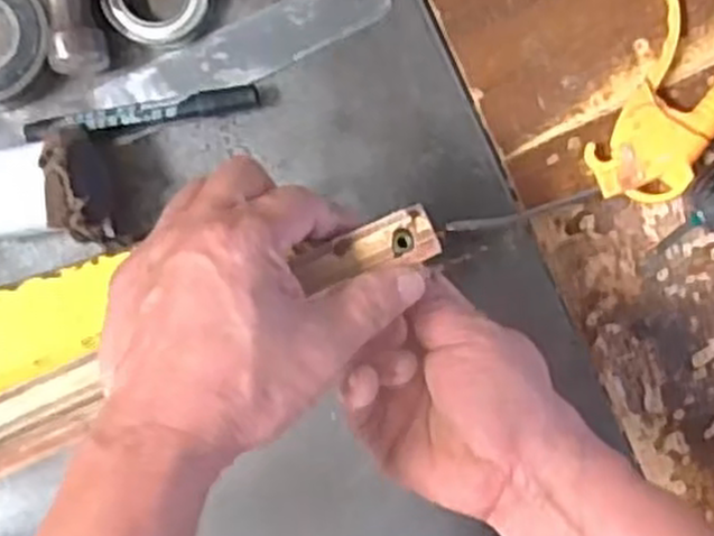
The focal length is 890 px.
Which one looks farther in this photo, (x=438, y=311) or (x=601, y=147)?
(x=601, y=147)

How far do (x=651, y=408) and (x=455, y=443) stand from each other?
0.182m

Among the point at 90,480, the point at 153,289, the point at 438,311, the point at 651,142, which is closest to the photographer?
the point at 90,480

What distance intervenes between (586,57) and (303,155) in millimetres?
182

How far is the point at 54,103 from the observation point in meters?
0.561

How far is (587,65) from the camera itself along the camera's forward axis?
534mm

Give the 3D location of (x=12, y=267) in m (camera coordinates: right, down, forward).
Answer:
(-0.196, 0.001, 0.566)

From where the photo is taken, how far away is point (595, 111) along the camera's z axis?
0.533 metres

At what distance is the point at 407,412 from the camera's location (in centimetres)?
42.4

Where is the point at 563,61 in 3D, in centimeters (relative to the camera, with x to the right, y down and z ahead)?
(12.7, -12.6, 53.6)

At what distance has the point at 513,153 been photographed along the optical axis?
536 millimetres

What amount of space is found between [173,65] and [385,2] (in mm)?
129

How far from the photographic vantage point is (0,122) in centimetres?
56.7

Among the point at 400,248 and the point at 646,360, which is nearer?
the point at 400,248

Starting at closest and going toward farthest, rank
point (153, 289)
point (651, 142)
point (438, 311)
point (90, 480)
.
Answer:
point (90, 480)
point (153, 289)
point (438, 311)
point (651, 142)

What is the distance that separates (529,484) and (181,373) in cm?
15.7

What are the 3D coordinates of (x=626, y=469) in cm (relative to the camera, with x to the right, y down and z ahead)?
(11.9, 8.9, 37.8)

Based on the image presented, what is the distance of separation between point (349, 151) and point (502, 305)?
13.0cm

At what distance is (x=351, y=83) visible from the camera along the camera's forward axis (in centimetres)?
54.4

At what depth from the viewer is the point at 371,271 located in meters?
0.395

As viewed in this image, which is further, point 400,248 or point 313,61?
point 313,61

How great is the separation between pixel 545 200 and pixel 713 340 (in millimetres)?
137

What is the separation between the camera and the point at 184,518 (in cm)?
33.7
